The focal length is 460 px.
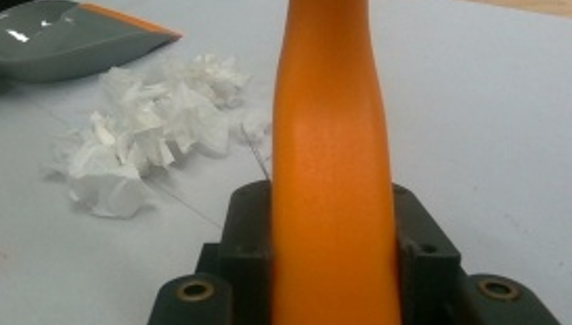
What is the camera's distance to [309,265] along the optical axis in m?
0.077

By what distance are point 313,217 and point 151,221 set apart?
0.190 metres

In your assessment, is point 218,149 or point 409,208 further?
point 218,149

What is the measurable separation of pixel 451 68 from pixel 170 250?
230 mm

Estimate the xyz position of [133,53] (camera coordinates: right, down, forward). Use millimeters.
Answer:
(-132, -93, 396)

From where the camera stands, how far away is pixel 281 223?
0.082m

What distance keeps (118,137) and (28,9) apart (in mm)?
319

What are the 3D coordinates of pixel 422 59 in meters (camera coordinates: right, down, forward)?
(0.100, -0.075, 0.342)

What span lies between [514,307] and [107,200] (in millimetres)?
231

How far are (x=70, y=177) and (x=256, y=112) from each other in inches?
4.95

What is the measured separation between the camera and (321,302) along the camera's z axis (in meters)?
0.074

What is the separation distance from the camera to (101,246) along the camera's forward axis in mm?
243

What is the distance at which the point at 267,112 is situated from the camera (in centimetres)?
31.8

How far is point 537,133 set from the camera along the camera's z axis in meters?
0.268

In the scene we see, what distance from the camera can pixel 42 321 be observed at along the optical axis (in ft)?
0.689

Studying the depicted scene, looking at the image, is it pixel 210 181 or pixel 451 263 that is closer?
pixel 451 263

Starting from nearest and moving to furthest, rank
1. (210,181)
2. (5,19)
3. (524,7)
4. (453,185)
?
1. (453,185)
2. (210,181)
3. (524,7)
4. (5,19)

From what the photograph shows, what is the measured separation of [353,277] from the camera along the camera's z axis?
0.247 ft

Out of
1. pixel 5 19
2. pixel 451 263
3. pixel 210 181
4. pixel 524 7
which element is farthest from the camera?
pixel 5 19

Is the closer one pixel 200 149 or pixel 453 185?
pixel 453 185

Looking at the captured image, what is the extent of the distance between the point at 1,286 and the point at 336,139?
22.4 cm

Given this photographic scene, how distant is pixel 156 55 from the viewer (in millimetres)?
404

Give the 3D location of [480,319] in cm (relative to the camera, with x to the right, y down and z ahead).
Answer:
(2.7, 2.2, 6.3)
